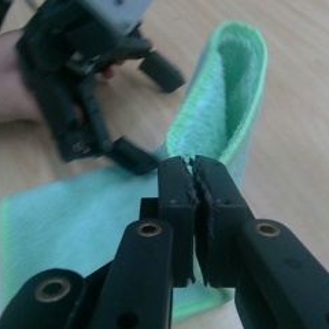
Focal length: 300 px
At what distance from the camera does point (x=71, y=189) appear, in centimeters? about 23.7 centimeters
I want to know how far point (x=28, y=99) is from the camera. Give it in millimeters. about 219 millimeters
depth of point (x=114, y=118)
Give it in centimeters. about 27.5 centimeters
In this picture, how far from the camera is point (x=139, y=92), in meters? about 0.291 meters
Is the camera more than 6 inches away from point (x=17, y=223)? yes
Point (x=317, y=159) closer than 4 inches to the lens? no
